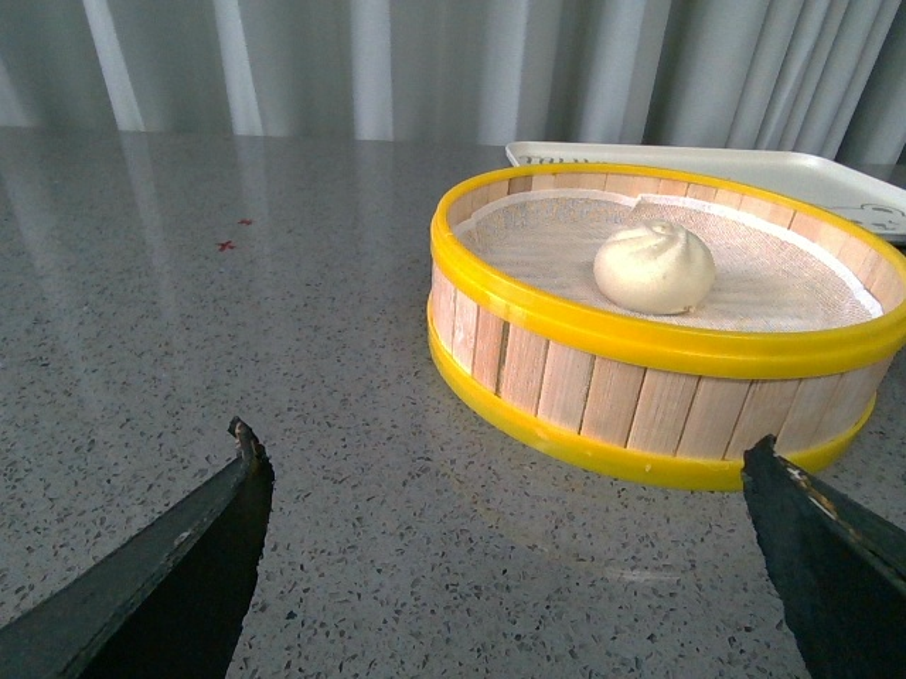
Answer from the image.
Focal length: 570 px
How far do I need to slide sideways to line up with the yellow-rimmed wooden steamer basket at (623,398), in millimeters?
right: 51
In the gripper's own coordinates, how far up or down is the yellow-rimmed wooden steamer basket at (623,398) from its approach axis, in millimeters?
down: 49
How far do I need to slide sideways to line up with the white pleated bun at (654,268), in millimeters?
right: 84
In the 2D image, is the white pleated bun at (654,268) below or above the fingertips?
Above.
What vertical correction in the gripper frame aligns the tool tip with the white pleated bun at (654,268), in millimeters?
down: 32
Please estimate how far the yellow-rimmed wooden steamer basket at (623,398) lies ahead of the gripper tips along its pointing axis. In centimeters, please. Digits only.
8.6
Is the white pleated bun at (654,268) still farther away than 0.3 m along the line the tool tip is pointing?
No.
